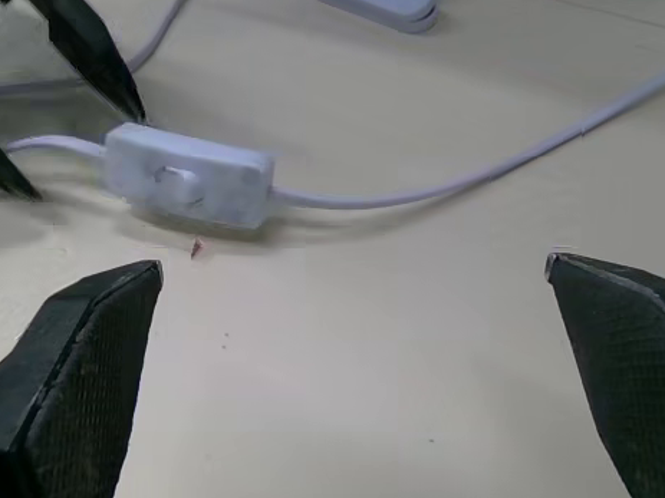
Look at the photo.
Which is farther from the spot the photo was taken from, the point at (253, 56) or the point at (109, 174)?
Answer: the point at (253, 56)
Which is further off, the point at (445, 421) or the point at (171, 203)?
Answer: the point at (171, 203)
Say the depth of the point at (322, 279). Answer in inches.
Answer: 8.2 inches
